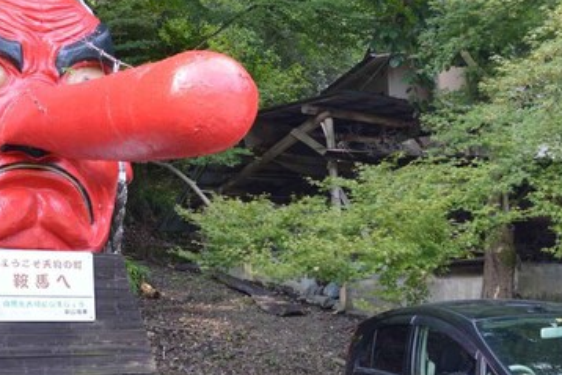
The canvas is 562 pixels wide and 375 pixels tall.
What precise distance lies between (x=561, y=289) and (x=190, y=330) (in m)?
8.16

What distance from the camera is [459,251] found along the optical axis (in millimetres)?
9835

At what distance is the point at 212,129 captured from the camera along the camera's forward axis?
624 cm

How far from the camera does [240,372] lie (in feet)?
41.9

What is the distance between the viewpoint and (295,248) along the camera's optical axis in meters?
9.22

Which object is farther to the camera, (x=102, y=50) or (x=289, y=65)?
(x=289, y=65)

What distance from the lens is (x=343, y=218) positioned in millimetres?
9435

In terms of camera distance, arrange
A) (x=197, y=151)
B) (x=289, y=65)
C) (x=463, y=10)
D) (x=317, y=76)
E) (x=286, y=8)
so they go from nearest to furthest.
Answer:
(x=197, y=151) → (x=463, y=10) → (x=286, y=8) → (x=289, y=65) → (x=317, y=76)

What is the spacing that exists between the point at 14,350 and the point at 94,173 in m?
1.39

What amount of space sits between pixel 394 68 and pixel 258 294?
170 inches

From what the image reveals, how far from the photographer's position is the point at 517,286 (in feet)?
63.8

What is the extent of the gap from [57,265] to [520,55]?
679cm

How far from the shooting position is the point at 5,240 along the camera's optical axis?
7.83 m

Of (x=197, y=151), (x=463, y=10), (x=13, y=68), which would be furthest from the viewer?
(x=463, y=10)

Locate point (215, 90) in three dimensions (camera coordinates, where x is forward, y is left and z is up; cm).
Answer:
(620, 36, 53)

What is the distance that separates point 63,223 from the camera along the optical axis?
797cm

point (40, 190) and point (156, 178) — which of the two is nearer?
point (40, 190)

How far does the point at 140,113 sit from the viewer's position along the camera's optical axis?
6398 millimetres

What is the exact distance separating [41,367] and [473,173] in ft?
14.2

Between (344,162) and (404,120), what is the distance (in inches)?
53.7

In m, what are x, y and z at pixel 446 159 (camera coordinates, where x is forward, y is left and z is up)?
(12.88, -1.85, 0.31)

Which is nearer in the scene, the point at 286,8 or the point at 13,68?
the point at 13,68

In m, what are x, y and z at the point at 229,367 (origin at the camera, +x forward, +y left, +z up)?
(12.93, 0.58, -2.06)
